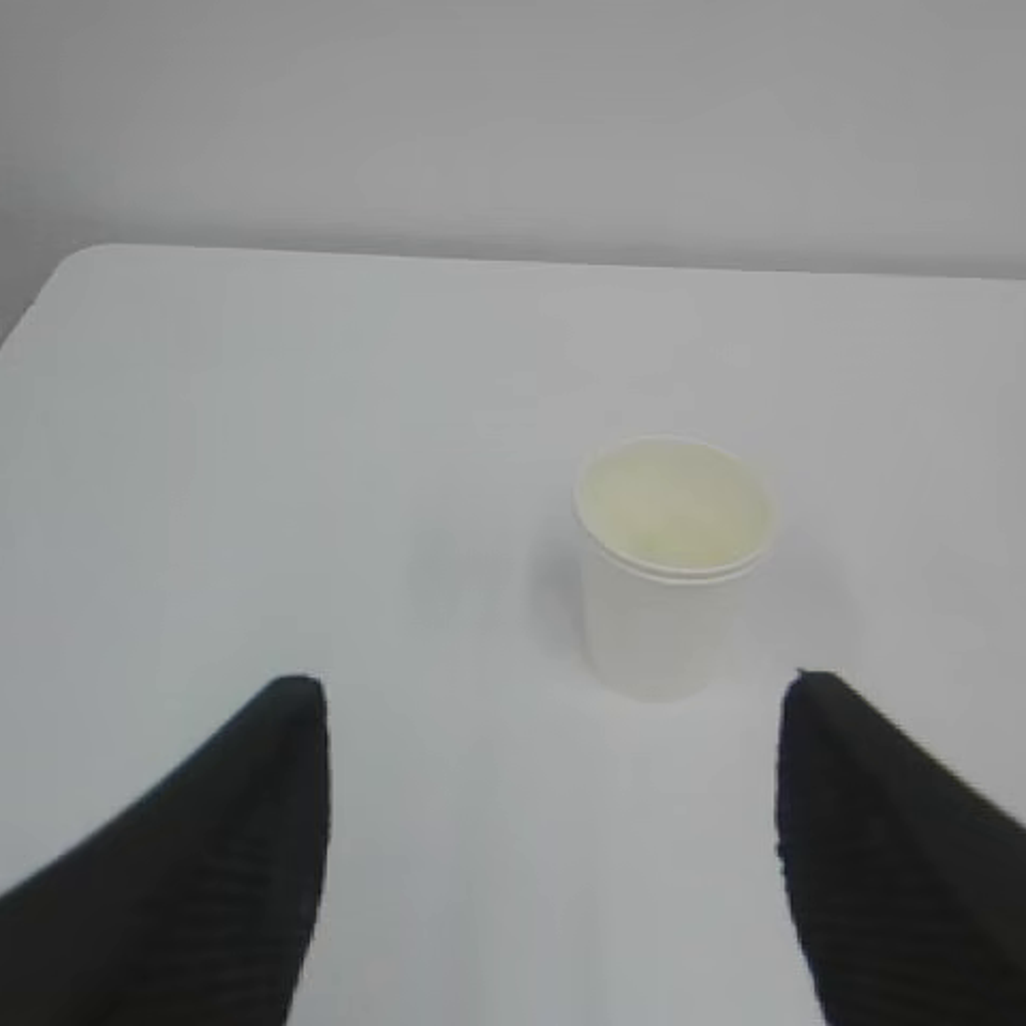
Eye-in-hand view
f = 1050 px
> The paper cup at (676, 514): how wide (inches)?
2.4
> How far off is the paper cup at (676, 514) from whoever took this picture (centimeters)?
41.0
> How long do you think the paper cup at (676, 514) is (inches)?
3.9
